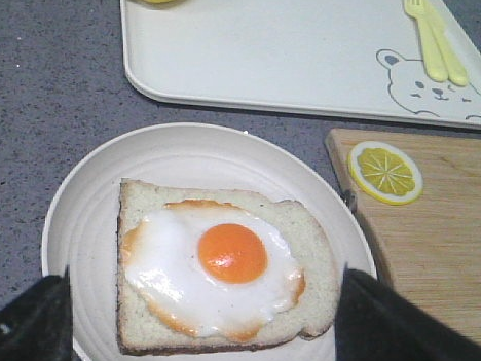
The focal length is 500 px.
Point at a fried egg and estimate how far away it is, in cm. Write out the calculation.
Position in the image: (214, 271)
Edge pixels: (164, 206), (259, 329)
Span in the image = √((259 − 164)² + (329 − 206)²) = 155 px
True span ≈ 9.0 cm
Depth = focal length × true span ÷ span in the image = 500 × 9.0 ÷ 155 = 29.0 cm
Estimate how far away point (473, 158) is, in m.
0.422
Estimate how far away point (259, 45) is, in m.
0.474
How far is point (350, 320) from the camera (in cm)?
10.2
